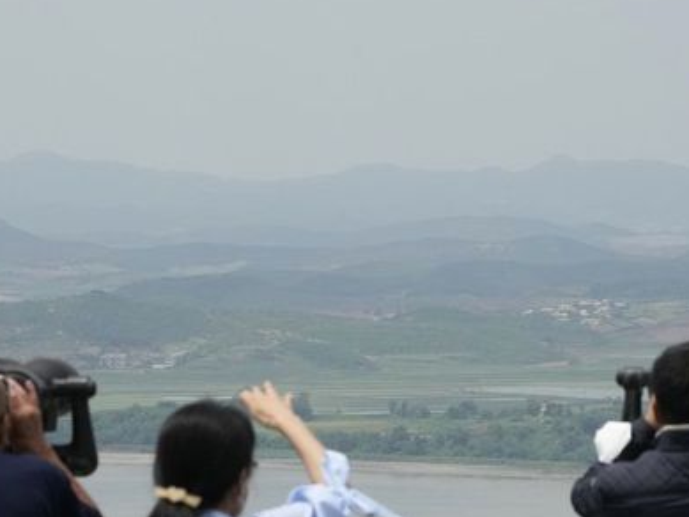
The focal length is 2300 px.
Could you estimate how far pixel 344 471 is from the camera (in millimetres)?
4805

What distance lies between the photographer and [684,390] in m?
5.58

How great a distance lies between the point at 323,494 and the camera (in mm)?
4722

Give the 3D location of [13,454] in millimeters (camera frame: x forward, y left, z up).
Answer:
(5353, 773, -456)

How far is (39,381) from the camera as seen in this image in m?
5.68

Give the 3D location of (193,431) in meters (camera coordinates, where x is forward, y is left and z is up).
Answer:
(4.57, 0.30, -0.34)

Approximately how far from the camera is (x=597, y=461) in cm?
575

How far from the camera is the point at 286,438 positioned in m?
4.79

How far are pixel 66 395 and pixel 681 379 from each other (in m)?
1.53

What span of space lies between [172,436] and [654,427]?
1.63m

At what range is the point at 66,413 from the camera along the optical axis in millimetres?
5902

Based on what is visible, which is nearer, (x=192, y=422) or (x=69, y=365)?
(x=192, y=422)

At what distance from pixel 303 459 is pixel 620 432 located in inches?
49.2

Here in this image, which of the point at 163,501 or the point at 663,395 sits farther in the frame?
the point at 663,395

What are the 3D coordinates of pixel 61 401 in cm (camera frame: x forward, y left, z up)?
(579, 71, -36)

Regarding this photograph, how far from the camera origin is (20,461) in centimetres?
516

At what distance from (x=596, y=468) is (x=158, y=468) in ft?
4.73

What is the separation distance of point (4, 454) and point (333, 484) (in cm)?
87

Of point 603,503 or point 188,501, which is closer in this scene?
point 188,501

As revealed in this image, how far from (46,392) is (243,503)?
115 cm

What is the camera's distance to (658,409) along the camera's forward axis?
221 inches
